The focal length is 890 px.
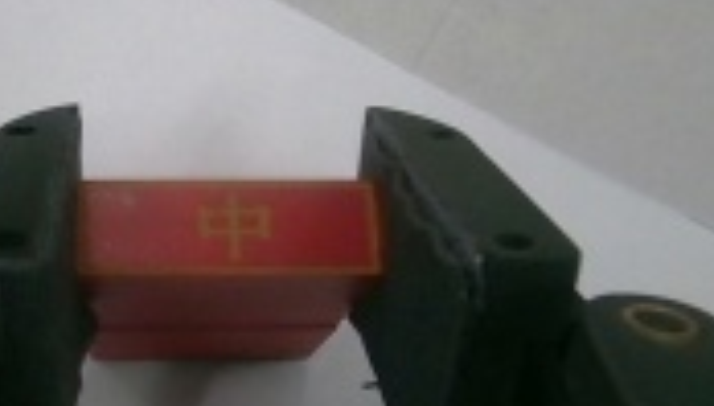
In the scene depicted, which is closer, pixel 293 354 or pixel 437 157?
pixel 437 157

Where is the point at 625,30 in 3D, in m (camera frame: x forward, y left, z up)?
(0.163, -0.043, 0.028)

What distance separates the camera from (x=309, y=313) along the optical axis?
0.362 feet

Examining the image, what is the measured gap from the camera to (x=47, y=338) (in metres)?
0.08

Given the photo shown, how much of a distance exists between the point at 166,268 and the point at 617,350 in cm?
4.6

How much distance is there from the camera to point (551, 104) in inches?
6.11

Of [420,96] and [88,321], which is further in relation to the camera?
[420,96]

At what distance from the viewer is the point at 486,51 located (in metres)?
0.16

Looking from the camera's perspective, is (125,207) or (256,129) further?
(256,129)

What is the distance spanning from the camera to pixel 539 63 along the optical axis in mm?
157

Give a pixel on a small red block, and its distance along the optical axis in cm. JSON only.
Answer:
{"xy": [227, 268], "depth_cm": 9.9}

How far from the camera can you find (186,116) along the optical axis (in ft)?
0.46

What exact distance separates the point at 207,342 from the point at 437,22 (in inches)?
2.69

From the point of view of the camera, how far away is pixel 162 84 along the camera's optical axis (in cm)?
14.0

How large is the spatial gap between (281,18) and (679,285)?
7.4cm

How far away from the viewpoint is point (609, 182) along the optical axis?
0.500ft

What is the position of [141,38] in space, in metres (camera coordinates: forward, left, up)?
(0.142, 0.035, 0.027)
